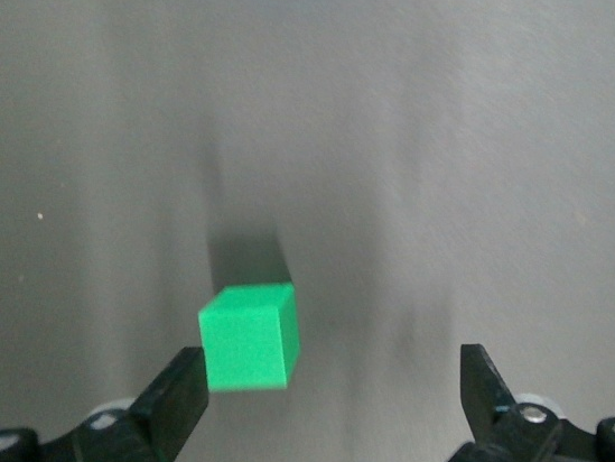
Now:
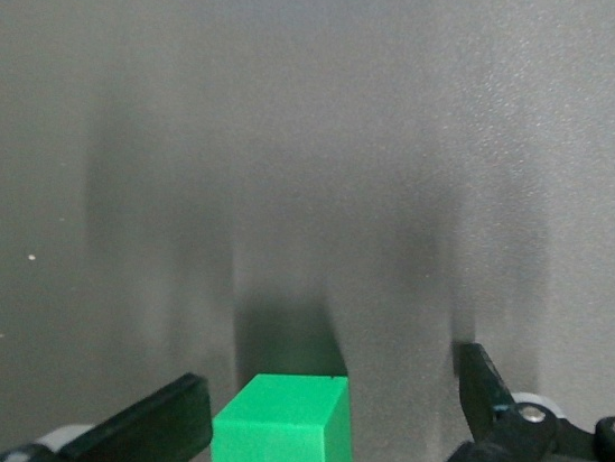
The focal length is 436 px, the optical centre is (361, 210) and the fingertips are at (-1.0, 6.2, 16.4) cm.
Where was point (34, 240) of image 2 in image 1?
[40, 202]
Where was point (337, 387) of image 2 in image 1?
[285, 288]
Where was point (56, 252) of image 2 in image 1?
[60, 211]
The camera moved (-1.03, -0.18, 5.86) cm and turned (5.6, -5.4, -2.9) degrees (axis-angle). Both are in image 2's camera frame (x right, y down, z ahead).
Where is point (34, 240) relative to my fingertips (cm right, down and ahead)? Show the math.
Match in image 1: (40, 202)
Lens distortion: small
With the camera's turn undone = (40, 202) rotated by (-5.6, 5.4, 2.9) degrees = (99, 230)
Disparity in x = 99 - 34 = 65 px
Pixels from centre = 99 - 361 = -262 px
Depth = (focal length * move right - pixels from centre * move ahead) / disparity = (436 * (-1.03) - (-262) * 5.86) / 65 = (-449.08 - (-1535.32)) / 65 = 1086.24 / 65 = 16.7 cm
Right of the camera: about -12.7 cm
Down from the camera: about 1.2 cm
Offset = (right, down, depth) - fingertips = (-12.7, 1.2, 16.7) - (-1.0, 6.2, 16.4) = (-11.7, -5.0, 0.3) cm
Between the fingers? no
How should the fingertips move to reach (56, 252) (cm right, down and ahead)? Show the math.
Match in image 1: (60, 211)
Lens distortion: small
With the camera's turn undone = (60, 211) rotated by (-5.6, 5.4, 2.9) degrees = (116, 239)
Disparity in x = 116 - 56 = 60 px
Pixels from centre = 116 - 361 = -245 px
Depth = (focal length * move right - pixels from centre * move ahead) / disparity = (436 * (-1.03) - (-245) * 5.86) / 60 = (-449.08 - (-1435.7)) / 60 = 986.62 / 60 = 16.4 cm
Right of the camera: about -11.6 cm
Down from the camera: about 1.6 cm
Offset = (right, down, depth) - fingertips = (-11.6, 1.6, 16.4) - (-1.0, 6.2, 16.4) = (-10.6, -4.6, 0.0) cm
Between the fingers? no
